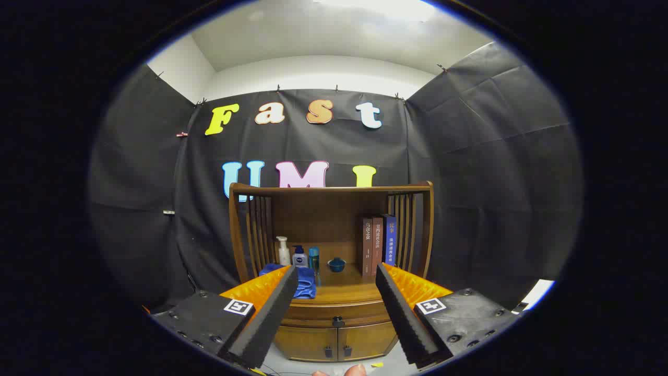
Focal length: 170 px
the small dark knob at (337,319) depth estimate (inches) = 15.3
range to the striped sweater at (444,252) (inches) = no striped sweater visible
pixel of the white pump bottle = (283,251)
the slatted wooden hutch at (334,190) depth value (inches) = 16.4
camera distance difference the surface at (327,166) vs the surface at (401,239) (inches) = 19.1
